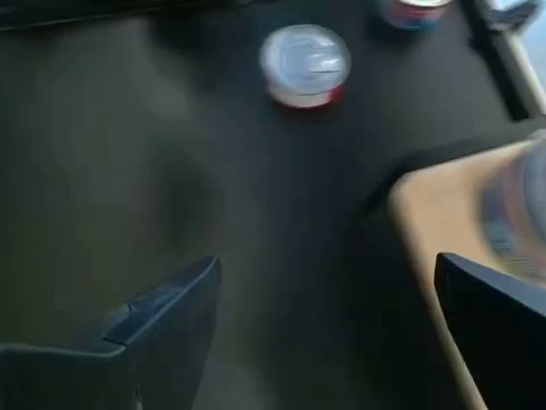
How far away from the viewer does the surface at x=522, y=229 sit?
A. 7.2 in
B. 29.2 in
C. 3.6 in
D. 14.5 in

A. 7.2 in

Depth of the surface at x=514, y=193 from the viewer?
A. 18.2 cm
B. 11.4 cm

A. 18.2 cm

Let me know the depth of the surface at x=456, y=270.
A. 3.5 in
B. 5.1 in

A. 3.5 in

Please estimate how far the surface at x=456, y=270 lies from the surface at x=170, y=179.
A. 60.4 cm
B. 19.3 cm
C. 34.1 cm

C. 34.1 cm

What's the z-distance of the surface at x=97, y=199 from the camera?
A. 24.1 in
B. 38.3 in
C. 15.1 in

C. 15.1 in

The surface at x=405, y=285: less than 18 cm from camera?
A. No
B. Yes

A. No

